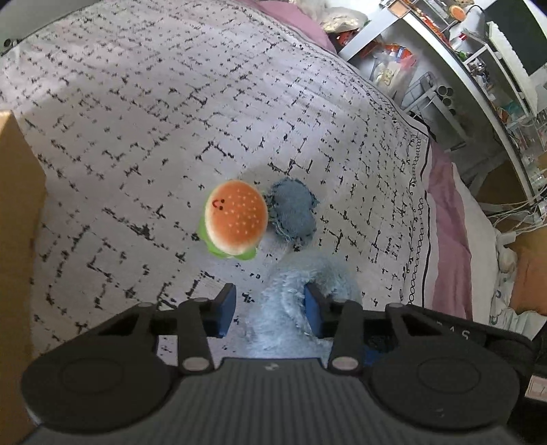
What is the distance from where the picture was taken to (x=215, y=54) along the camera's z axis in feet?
1.010

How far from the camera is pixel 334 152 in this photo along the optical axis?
1.019ft

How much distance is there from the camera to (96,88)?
0.203 meters

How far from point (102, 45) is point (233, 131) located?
25.1cm

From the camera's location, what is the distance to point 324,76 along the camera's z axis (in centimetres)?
39.8

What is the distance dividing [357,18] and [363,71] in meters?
0.312

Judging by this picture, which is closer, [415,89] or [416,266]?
[416,266]

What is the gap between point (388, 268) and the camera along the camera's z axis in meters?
0.288

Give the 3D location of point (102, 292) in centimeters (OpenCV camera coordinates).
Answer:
(-12.2, 4.6, 15.1)

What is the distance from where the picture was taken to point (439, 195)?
17.73 inches

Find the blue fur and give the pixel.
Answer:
(291,281)

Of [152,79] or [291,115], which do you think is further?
[291,115]

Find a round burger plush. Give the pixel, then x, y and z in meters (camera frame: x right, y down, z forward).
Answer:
(236, 219), at (-0.025, -0.007, 0.182)

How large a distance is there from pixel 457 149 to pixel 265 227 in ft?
3.362

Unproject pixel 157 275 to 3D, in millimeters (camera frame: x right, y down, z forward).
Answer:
(-84, 35, 173)

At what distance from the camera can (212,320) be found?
0.095 meters

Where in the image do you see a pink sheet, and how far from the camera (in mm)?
(448,240), 390 mm

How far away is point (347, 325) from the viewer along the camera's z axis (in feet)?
0.262

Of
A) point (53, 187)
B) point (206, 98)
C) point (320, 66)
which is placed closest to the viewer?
point (53, 187)

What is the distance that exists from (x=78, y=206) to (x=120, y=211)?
4.0 cm

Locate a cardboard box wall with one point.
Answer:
(17, 223)
